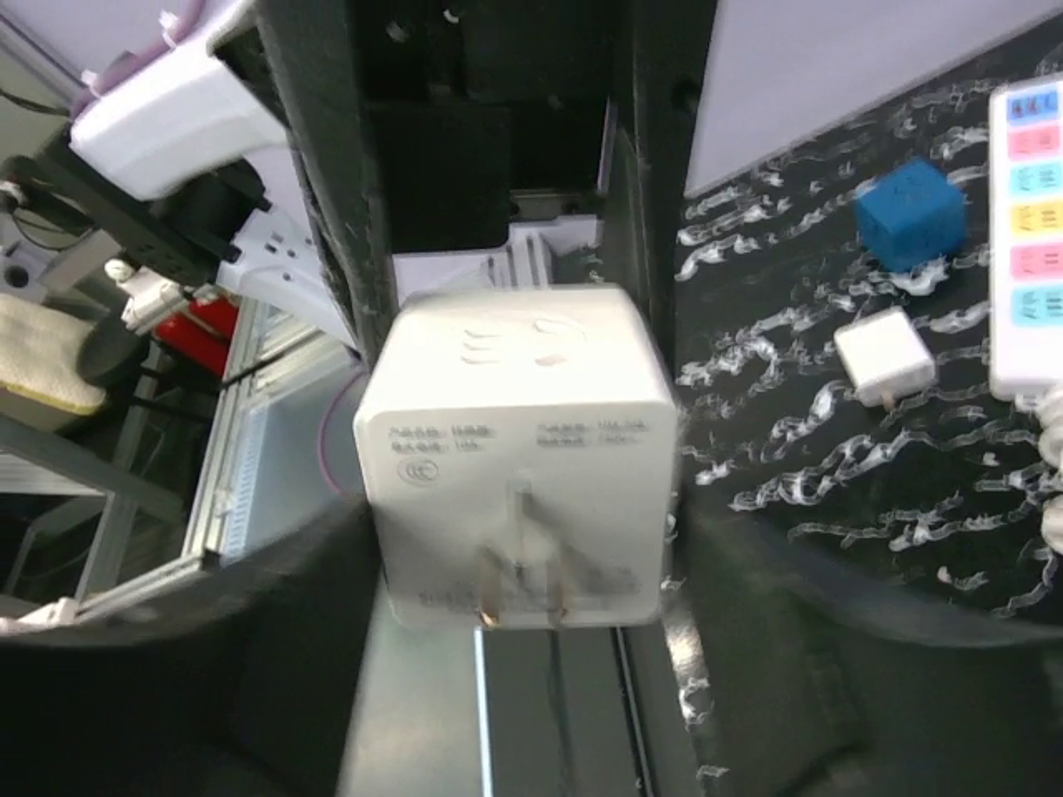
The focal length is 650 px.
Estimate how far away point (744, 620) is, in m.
0.096
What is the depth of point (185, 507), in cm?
236.8
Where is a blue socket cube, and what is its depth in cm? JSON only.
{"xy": [909, 216], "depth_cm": 51.4}
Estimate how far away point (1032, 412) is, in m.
0.451
